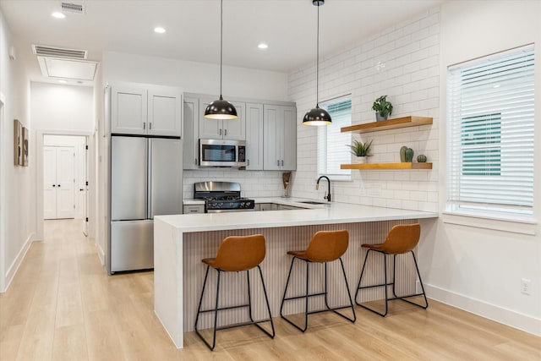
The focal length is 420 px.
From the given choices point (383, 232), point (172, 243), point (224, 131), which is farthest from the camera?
point (224, 131)

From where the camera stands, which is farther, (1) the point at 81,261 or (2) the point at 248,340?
(1) the point at 81,261

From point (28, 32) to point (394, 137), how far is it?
4.37 metres

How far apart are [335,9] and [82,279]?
13.5 ft

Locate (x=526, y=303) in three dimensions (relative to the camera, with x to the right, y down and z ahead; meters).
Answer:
(2.05, 0.99, 3.35)

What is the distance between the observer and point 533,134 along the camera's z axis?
3295 mm

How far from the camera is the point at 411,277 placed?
4.32 metres

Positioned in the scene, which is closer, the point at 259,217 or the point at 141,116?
the point at 259,217

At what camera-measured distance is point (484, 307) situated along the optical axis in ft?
12.0

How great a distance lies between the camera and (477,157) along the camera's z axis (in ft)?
12.4

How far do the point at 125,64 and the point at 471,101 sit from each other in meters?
4.33

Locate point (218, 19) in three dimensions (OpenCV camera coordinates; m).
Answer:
(-0.56, -1.72, 4.48)

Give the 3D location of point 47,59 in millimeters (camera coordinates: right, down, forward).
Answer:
(-3166, -1718, 5938)

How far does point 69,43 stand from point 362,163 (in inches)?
156

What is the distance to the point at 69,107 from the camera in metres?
8.11

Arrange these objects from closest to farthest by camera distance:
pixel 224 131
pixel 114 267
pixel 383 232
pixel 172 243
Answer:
pixel 172 243
pixel 383 232
pixel 114 267
pixel 224 131

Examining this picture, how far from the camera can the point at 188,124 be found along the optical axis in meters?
5.81

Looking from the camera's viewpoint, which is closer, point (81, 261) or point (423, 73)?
point (423, 73)

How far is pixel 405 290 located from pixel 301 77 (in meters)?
3.55

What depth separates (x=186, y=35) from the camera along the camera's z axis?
16.4 ft

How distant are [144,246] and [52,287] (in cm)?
112

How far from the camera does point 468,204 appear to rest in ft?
12.6

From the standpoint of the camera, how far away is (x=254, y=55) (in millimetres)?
5805
